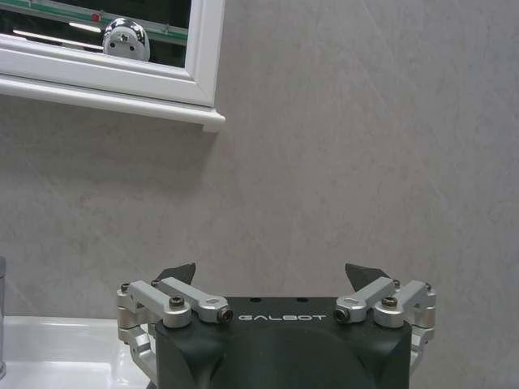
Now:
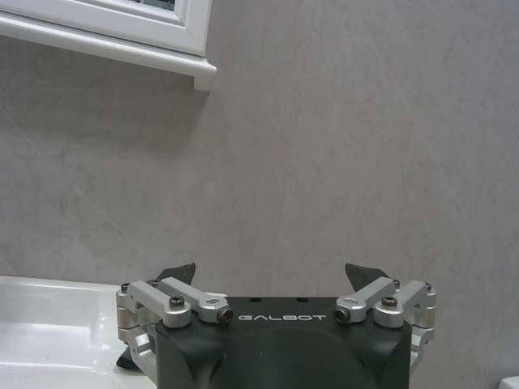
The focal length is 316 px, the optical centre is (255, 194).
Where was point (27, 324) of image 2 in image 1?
[52, 363]
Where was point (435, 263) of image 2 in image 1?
[440, 284]
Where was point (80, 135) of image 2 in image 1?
[98, 180]
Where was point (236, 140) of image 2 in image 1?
[244, 177]
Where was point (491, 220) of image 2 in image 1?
[492, 240]
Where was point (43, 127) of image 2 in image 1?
[63, 174]
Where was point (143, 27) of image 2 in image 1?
[156, 85]
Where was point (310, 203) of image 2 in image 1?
[316, 232]
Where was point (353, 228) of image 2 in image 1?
[358, 254]
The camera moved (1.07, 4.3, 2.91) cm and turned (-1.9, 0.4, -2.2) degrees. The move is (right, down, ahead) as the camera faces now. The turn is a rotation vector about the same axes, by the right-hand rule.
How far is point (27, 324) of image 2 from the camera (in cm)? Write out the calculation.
Match in image 1: (52, 363)
Lens distortion: small
Without the rotation = (52, 363) rotated by (1.9, -0.4, 2.2) degrees = (46, 343)
Disparity in x = 46 − 27 = 19 px
Pixels from centre = 46 − 255 = -209 px
Depth = (focal length × move right − pixels from centre × move ahead) / disparity = (316 × 1.07 − (-209) × 2.91) / 19 = (338.12 − (-608.19)) / 19 = 946.31 / 19 = 49.8 cm
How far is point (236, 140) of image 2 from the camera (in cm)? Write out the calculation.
Match in image 1: (244, 177)
Lens distortion: small
Without the rotation = (244, 177) rotated by (1.9, -0.4, 2.2) degrees = (243, 166)
Disparity in y = 166 − 140 = 26 px
Pixels from centre = 166 − 194 = -28 px
Depth = (focal length × move down − pixels from centre × move ahead) / disparity = (316 × 4.3 − (-28) × 2.91) / 26 = (1358.8 − (-81.48)) / 26 = 1440.28 / 26 = 55.4 cm
